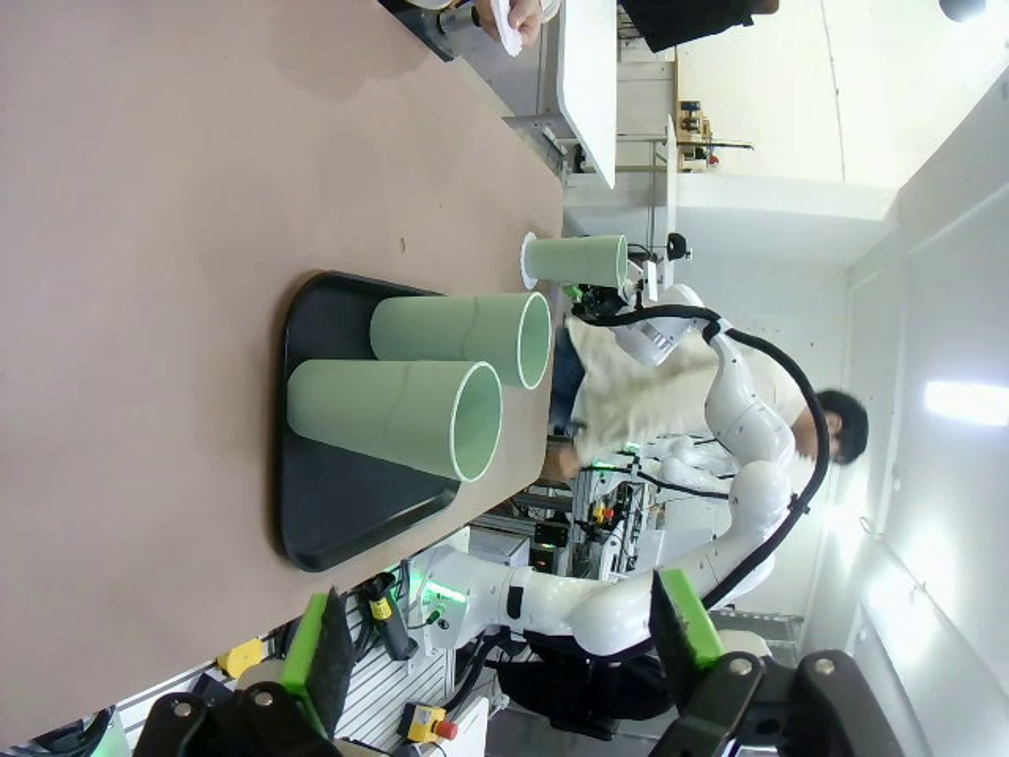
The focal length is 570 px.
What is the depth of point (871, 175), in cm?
337.3
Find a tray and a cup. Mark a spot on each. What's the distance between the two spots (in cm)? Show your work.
Tray: pixel (341, 500), depth ≈ 52.3 cm
Cup: pixel (426, 417), depth ≈ 37.3 cm
Offset in the image plane ≈ 13.6 cm
Depth offset = 52.3 - 37.3 = 15.0 cm
Straight-line distance = √(offset in the image plane² + depth offset²) = √(13.6² + 15.0²) = 20.2 cm
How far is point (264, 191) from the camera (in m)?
0.390
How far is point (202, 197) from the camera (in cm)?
33.7
